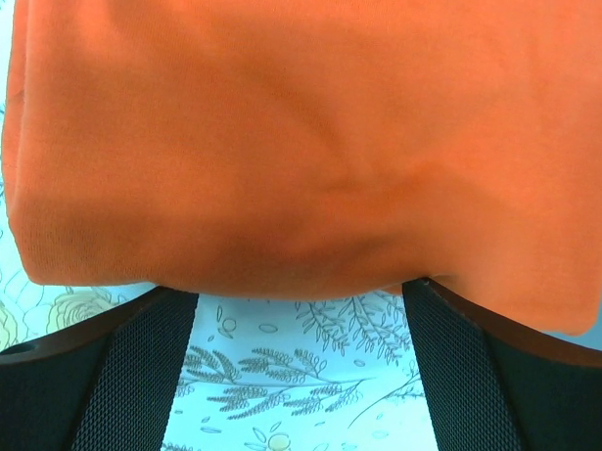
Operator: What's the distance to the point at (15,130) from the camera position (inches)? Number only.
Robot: 4.5
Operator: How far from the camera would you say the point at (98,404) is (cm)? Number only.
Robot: 7.9
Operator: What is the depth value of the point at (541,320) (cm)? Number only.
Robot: 15.8
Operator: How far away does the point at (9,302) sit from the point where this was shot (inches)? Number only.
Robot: 5.6
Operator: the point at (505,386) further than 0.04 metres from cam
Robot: Yes.
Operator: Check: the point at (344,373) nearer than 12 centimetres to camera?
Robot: No.
